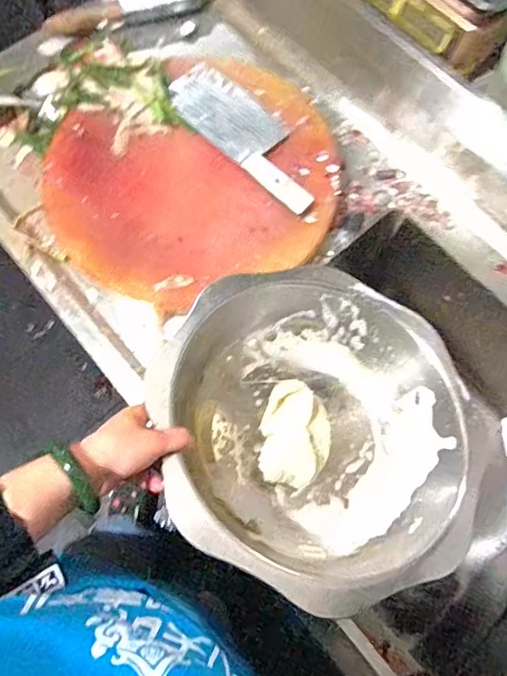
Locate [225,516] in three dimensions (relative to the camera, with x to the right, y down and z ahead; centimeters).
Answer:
(-3.1, 20.2, 53.9)

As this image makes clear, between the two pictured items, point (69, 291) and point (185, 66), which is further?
point (185, 66)

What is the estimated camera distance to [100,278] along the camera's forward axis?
2.133ft

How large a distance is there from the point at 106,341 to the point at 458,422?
1.514 feet

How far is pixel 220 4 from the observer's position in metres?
0.815

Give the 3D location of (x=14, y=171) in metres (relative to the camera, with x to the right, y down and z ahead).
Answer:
(-0.363, -0.253, 0.723)

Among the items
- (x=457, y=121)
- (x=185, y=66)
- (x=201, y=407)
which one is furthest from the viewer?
(x=185, y=66)

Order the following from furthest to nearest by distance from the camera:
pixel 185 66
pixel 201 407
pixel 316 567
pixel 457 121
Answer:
pixel 185 66 > pixel 457 121 > pixel 201 407 > pixel 316 567

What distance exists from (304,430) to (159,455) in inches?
7.03

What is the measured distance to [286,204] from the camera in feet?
2.125

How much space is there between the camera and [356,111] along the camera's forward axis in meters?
0.751

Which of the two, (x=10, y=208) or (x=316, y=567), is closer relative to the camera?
(x=316, y=567)

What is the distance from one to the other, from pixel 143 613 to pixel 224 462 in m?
0.231

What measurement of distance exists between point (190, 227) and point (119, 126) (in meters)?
0.206

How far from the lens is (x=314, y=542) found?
54.5cm

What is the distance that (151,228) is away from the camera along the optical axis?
64.7 cm

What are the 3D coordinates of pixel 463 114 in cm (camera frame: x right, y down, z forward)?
(28.6, -30.4, 64.7)

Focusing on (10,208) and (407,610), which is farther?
(10,208)

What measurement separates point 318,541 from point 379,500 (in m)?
0.099

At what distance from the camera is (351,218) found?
0.700 metres

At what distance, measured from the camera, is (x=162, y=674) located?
0.860ft

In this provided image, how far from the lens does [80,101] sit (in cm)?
72.4

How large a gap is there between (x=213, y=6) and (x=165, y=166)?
14.12 inches
